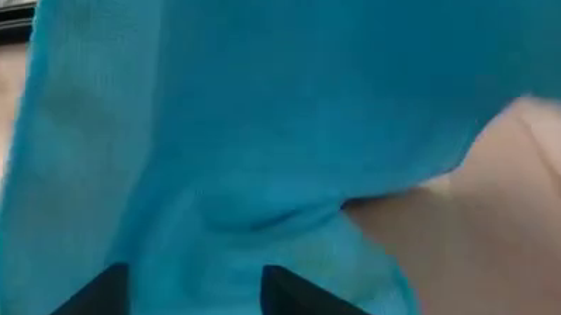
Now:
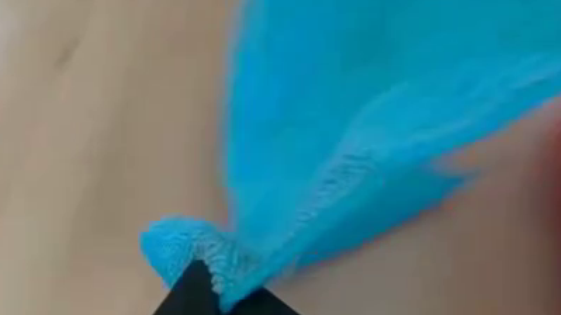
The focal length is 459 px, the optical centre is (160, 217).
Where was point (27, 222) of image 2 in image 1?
out of view
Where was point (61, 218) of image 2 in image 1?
out of view
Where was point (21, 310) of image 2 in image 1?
out of view
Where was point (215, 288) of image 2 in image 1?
on the gripper
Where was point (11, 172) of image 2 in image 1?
out of view
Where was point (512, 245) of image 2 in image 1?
out of view
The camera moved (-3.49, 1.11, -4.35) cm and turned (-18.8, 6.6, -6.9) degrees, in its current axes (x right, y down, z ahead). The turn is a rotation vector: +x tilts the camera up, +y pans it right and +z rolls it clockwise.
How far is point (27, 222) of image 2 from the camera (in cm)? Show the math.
Same point in image 1: out of view, so can't triangulate
Estimated depth: about 26.5 cm
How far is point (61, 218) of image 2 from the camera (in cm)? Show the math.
Same point in image 1: out of view, so can't triangulate
Estimated depth: about 26.5 cm
